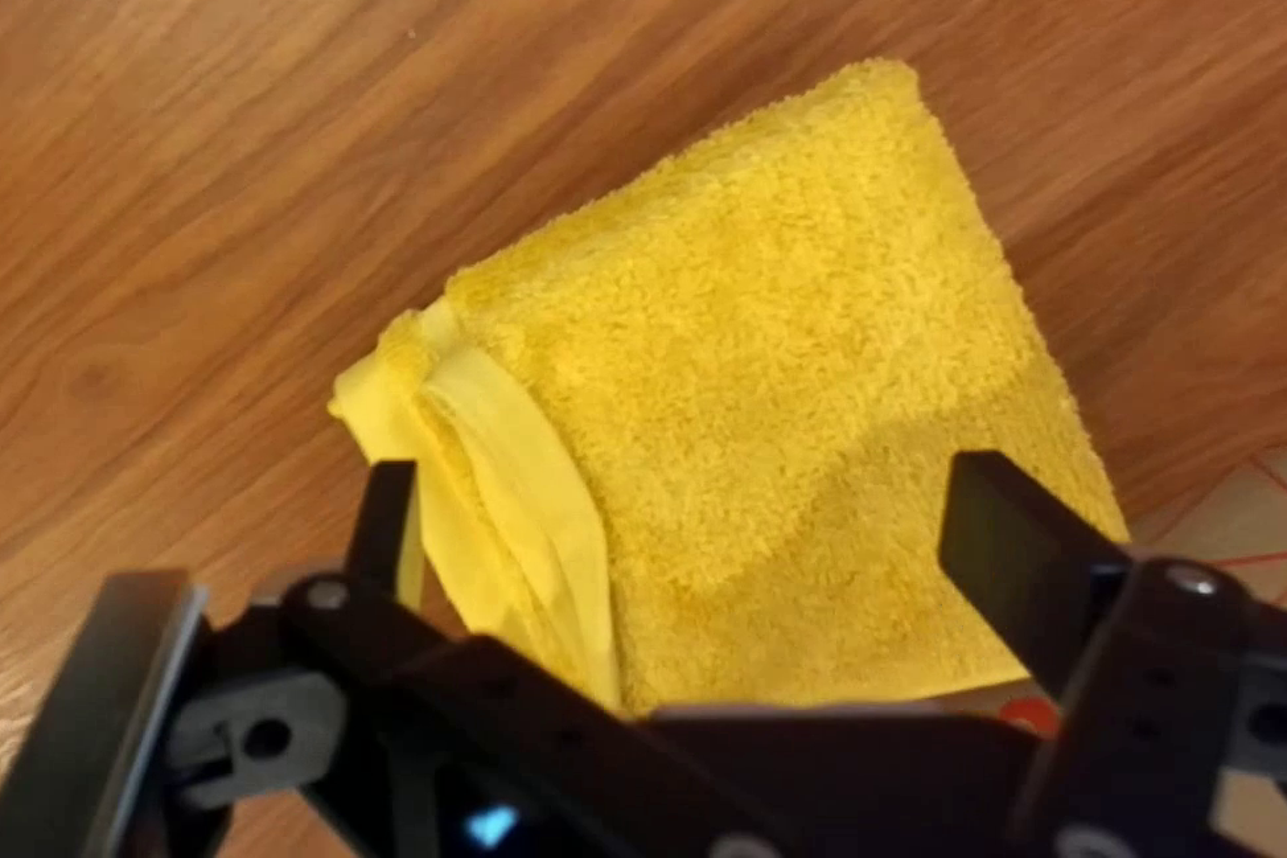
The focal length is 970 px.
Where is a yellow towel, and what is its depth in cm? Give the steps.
Location: (686, 393)
Endpoints: (455, 605), (1032, 323)
Apparent span = sqrt((1032 - 455)**2 + (605 - 323)**2) = 642 px
Real span ~ 18.5 cm
Depth = focal length * real span / apparent span = 970 * 18.5 / 642 = 28.0 cm
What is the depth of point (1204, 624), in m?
0.109
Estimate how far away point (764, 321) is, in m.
0.261
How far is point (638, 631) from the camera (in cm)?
30.3
